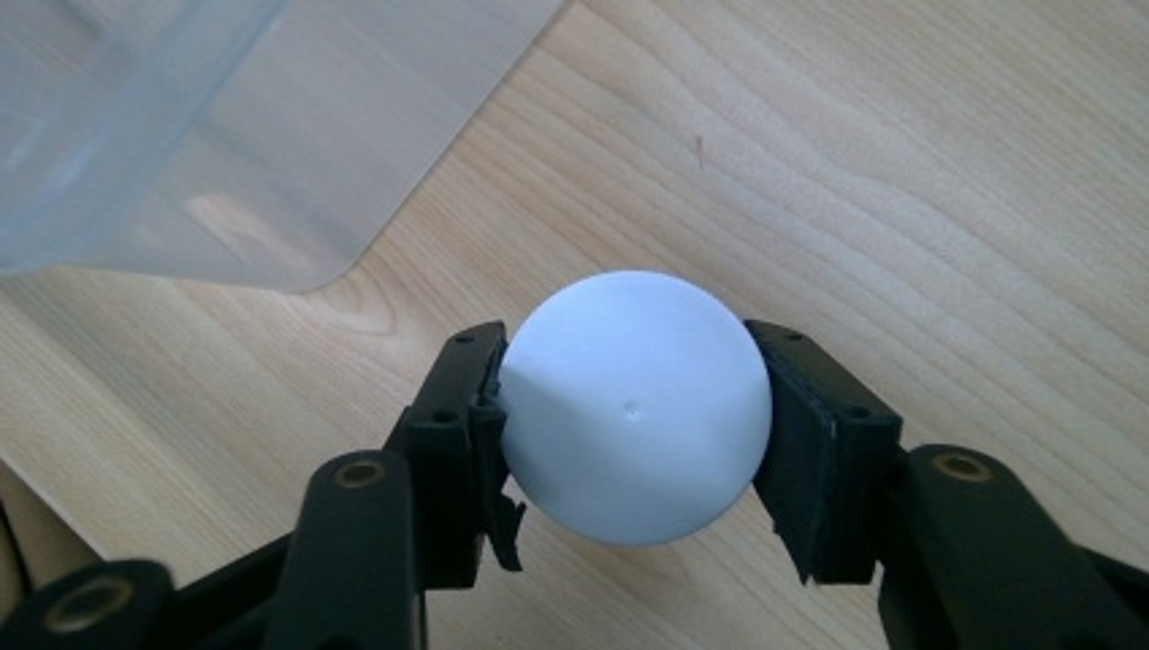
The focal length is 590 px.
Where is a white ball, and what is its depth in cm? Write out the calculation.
Pixel: (635, 380)
Edge pixels: (636, 272), (636, 543)
Apparent size = 543 − 272 = 271 px
Actual size ≈ 4.0 cm
Distance from the camera = focal length × actual size / apparent size = 590 × 4.0 / 271 = 8.7 cm
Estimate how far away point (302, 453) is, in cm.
18.3
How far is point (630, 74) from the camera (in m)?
0.180
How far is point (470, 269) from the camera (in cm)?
18.2
